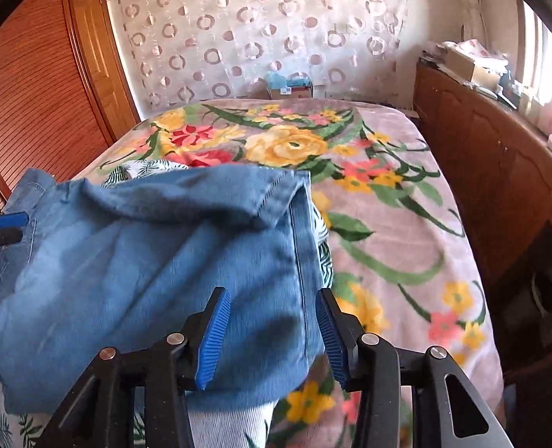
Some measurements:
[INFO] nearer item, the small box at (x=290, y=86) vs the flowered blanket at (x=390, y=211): the flowered blanket
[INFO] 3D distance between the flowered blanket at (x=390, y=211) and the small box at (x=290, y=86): 1322 millimetres
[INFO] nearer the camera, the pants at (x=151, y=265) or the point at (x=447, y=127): the pants at (x=151, y=265)
